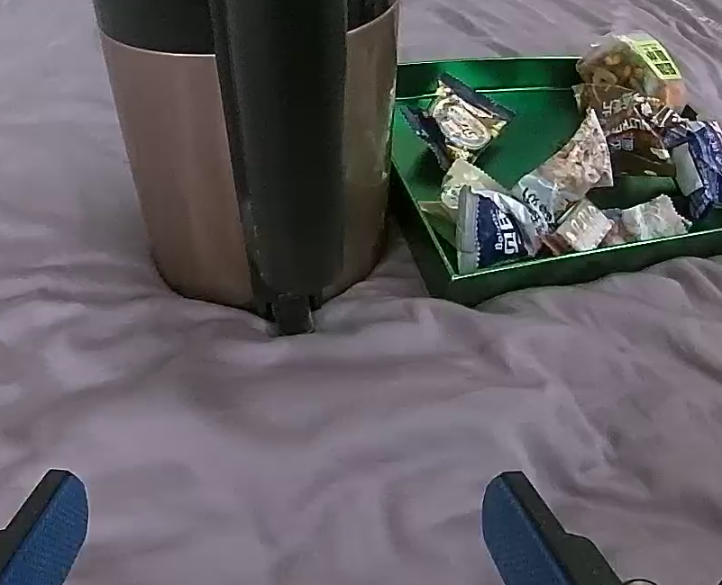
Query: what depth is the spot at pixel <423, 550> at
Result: 17.6 cm
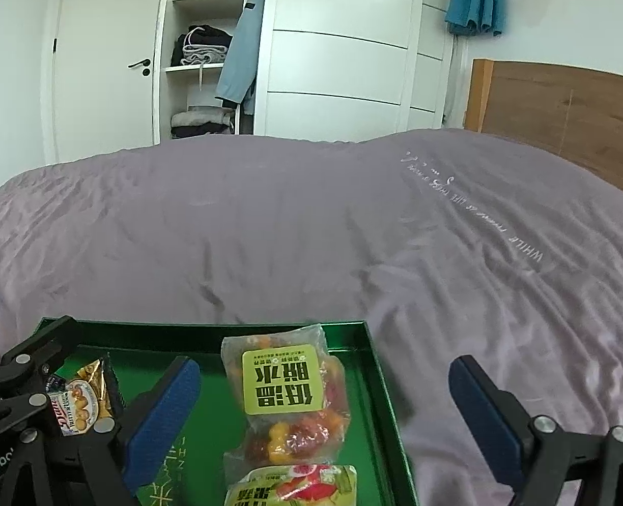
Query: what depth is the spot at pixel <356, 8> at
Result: 104.8 cm
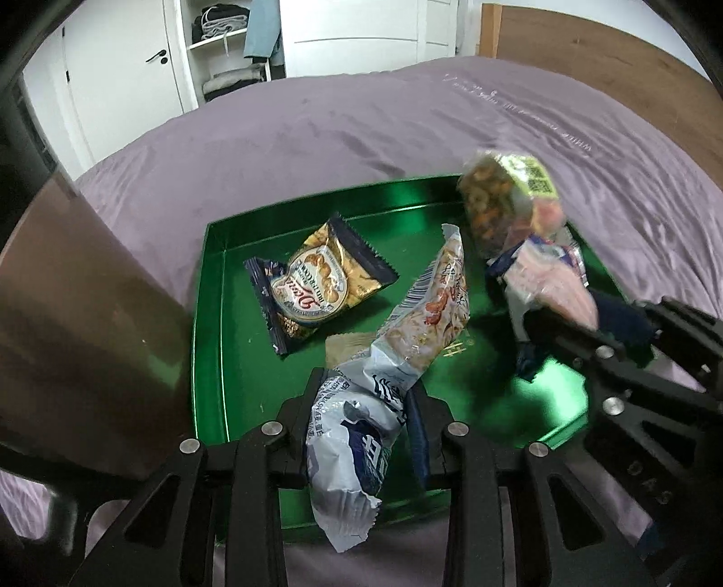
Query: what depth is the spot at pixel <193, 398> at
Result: 11.6 cm
